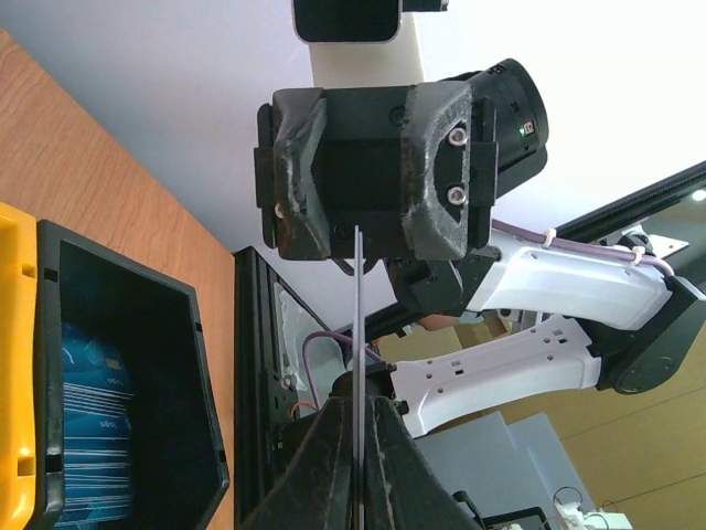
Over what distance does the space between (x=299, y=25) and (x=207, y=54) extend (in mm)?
358

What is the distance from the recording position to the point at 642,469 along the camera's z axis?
8.631ft

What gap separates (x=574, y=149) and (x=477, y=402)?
440 millimetres

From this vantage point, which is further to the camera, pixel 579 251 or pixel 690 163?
pixel 690 163

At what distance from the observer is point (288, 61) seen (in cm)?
49.4

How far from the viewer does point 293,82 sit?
0.510m

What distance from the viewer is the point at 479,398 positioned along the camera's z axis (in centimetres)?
41.6

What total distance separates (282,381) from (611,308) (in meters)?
0.370

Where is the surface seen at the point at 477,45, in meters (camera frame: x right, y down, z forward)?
(0.152, -0.262, 0.509)

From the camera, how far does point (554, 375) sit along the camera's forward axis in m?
0.405

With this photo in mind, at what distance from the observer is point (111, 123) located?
1.631ft

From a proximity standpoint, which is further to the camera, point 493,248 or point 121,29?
point 121,29

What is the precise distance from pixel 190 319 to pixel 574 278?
0.948ft

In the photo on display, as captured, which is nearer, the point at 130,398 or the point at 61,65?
the point at 130,398

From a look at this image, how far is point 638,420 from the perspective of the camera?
2.763m

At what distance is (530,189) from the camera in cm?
68.7

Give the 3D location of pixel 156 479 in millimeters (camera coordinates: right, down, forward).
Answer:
(-119, 131, 263)
